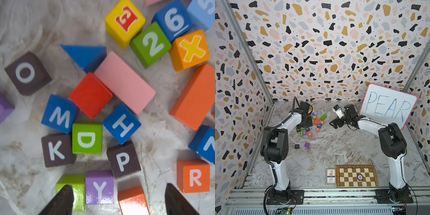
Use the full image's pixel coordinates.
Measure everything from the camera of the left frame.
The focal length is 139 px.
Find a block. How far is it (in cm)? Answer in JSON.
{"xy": [134, 206], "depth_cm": 14.8}
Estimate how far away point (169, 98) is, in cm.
15.4
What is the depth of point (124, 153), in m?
0.143
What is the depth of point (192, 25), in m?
0.134
